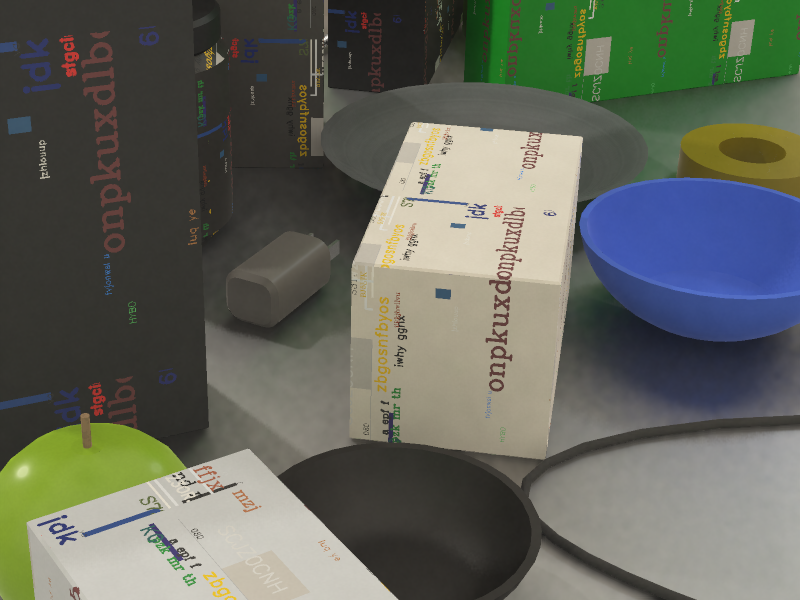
- Camera distance of the bowl seen at (699, 255) in millimetres? Leave out the unit.
= 654
- How far is the surface at (723, 242) from where the picture was taken in millimetres? Leave out the unit.
= 654
- Please determine how far apart the charger seen at (279, 278) and the bowl seen at (699, 255) are. Measure in millimetres. Leave out the unit.
= 185
- Find the distance between the box seen at (465, 291) and the camera. Measure in millimetres. Leave out the unit.
= 502
- Which lies at a shorter distance from the camera: the charger seen at (279, 278) or the surface at (323, 512)?
= surface at (323, 512)
